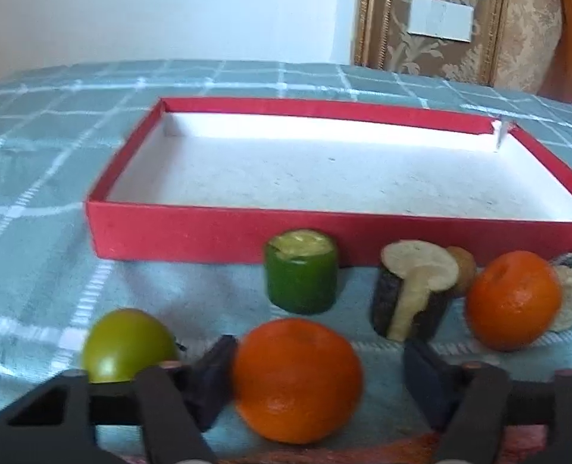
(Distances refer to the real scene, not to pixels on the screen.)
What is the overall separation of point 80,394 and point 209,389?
3.3cm

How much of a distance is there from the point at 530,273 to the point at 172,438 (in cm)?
15.4

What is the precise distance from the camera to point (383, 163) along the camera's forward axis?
0.342 meters

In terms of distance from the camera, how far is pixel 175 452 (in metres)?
0.067

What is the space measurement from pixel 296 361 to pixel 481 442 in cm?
6.7

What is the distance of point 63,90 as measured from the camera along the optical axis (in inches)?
20.06

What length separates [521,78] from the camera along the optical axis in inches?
42.62

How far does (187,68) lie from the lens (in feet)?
2.000

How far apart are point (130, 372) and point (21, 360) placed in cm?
6.6

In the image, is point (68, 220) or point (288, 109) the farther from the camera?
point (288, 109)

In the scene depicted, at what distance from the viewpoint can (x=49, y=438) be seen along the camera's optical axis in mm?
64

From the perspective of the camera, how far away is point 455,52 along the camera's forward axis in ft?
3.064

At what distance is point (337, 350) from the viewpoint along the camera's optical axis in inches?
5.06

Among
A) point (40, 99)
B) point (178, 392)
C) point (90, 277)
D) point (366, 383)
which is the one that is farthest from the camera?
point (40, 99)

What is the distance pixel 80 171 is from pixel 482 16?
0.979m

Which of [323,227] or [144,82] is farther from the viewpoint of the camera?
[144,82]

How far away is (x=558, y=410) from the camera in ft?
0.231

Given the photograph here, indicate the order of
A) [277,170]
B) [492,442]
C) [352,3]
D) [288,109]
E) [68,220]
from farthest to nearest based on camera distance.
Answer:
[352,3] > [288,109] > [277,170] > [68,220] > [492,442]

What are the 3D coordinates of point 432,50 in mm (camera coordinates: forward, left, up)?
(914, -327, 417)

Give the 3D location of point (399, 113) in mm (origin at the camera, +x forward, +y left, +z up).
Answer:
(374, -99, 105)

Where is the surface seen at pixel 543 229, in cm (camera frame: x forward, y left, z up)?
(21.5, -14.0, 0.2)

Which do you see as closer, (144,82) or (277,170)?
(277,170)

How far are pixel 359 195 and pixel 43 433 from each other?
0.253m
